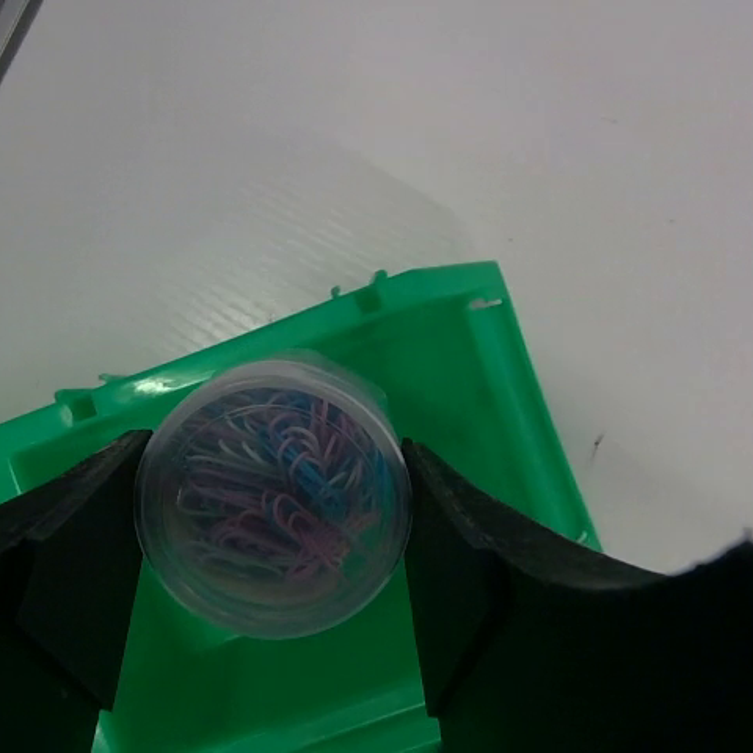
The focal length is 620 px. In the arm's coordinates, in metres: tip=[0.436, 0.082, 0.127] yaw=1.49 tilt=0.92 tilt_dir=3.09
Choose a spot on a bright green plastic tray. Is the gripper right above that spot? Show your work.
Bright green plastic tray: at (433, 336)
Where the gripper would land: (274, 450)
Offset right in the picture ≈ 0.052 m
Offset up in the picture ≈ 0.036 m
Picture right, in the arm's axes = (cos(yaw), sin(yaw)) = (cos(1.49), sin(1.49)) = (0.081, 0.997)
Picture up, in the arm's axes = (-sin(yaw), cos(yaw)) = (-0.997, 0.081)
Move = offset right * picture right + offset up * picture up = 0.052 * (0.081, 0.997) + 0.036 * (-0.997, 0.081) = (-0.032, 0.055) m
Goal = tip + move = (0.436, 0.082) + (-0.032, 0.055) = (0.404, 0.137) m
Distance to move = sqrt((-0.032)^2 + 0.055^2) = 0.064 m
Lined up (within 0.02 m)? 0.064 >= 0.02, so no
